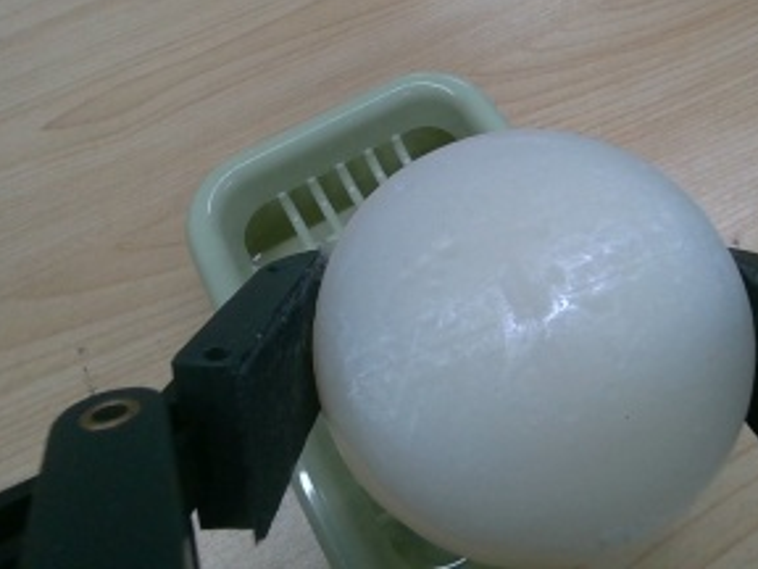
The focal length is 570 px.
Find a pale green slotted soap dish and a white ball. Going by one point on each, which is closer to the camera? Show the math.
Pale green slotted soap dish: at (275, 201), depth ≈ 15.3 cm
White ball: at (535, 325), depth ≈ 6.9 cm
Depths: 6.9 < 15.3
Answer: white ball
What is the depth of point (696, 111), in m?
0.188
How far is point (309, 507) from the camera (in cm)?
11.2
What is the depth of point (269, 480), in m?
0.073
